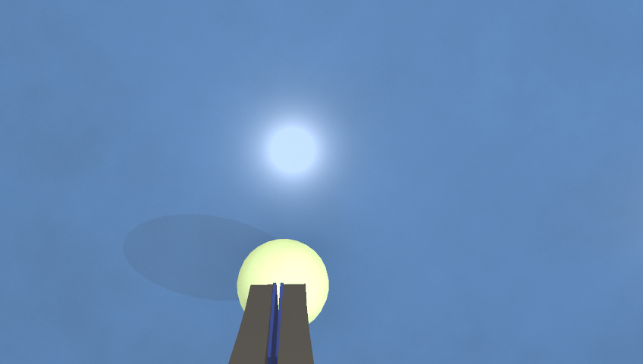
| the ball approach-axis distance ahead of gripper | 2.0 inches |
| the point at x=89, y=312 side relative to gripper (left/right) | left |
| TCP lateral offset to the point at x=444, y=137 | 3.1 inches right |
